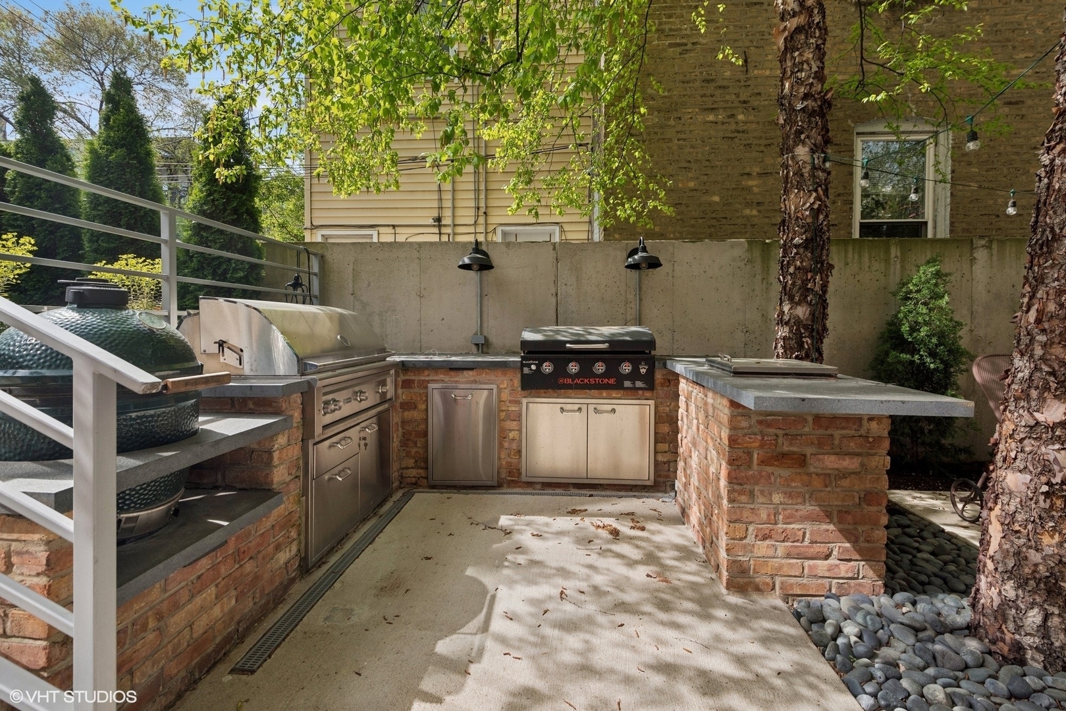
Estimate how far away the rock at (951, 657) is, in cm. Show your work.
Edge pixels: (932, 651), (965, 661)
Actual size ≈ 10.4 cm
Apparent size = √((965 − 932)² + (661 − 651)²) = 34 px
Focal length ≈ 470 px
Distance from the camera = focal length × actual size / apparent size = 470 × 10.4 / 34 = 143.8 cm
